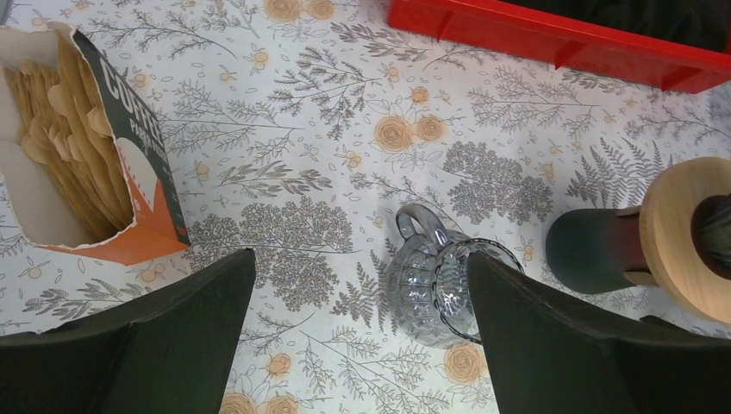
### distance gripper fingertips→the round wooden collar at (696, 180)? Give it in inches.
about 10.6 inches

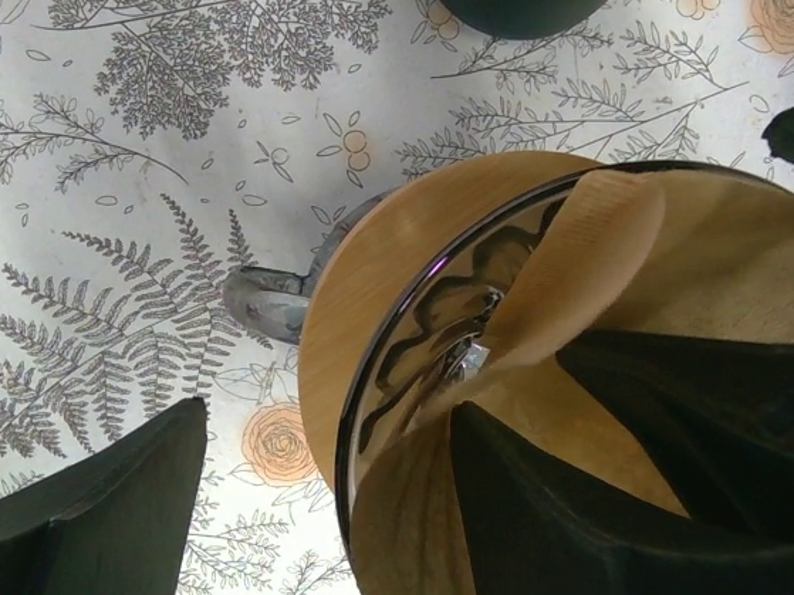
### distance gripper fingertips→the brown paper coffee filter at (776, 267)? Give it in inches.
about 3.7 inches

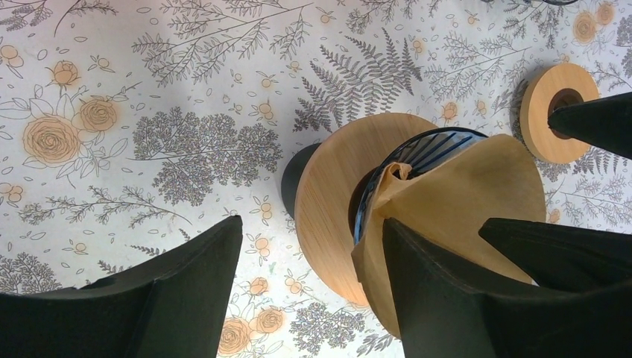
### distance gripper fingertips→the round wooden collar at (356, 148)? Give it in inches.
about 2.2 inches

